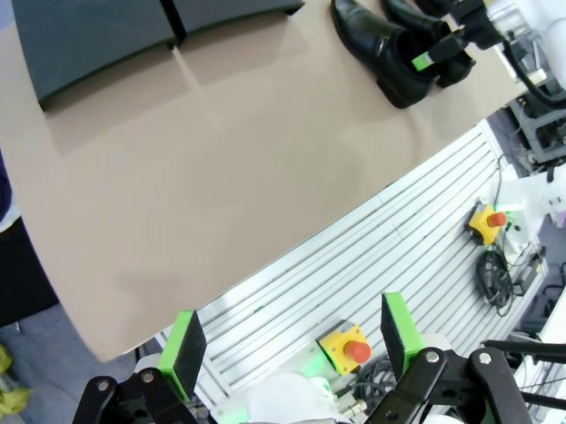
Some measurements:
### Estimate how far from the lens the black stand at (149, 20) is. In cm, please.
38.5cm

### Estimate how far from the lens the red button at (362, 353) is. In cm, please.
52.3cm

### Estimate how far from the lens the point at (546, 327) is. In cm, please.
71.5cm

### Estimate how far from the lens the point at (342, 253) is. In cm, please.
65.3cm

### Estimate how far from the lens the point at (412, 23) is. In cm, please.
59.1cm

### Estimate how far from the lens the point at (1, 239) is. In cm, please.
70.8cm

